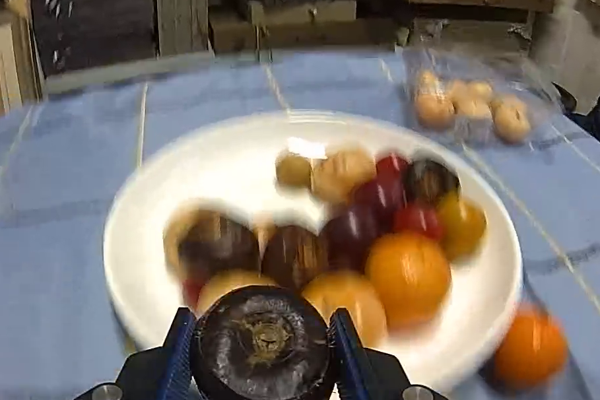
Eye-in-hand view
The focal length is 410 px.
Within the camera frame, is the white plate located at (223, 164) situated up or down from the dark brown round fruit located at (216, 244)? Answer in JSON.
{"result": "up"}
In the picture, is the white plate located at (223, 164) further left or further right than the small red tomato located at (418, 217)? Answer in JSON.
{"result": "left"}
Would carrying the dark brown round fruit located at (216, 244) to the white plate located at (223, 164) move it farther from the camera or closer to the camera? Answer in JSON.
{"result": "farther"}
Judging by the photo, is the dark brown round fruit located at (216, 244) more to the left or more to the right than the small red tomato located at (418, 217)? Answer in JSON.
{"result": "left"}
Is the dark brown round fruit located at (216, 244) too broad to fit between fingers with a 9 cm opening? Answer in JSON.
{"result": false}
